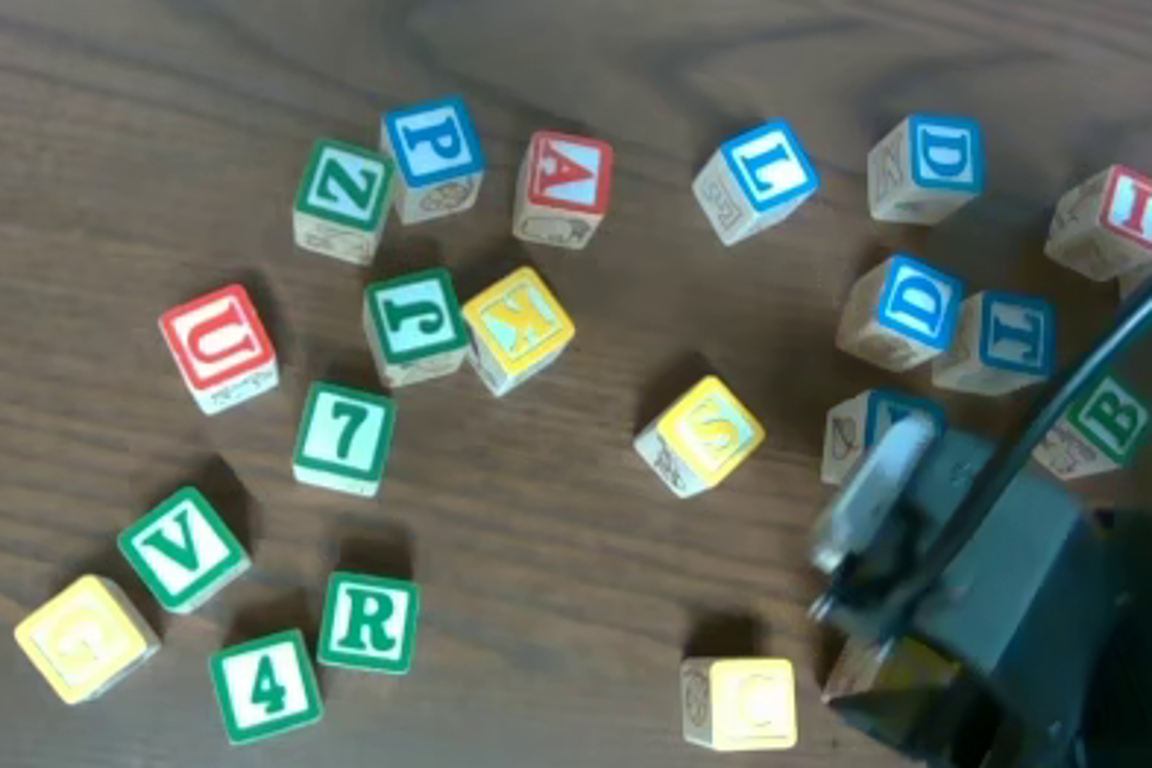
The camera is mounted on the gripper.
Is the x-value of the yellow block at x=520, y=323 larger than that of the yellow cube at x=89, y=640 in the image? yes
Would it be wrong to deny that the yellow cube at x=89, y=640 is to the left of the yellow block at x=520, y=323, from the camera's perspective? yes
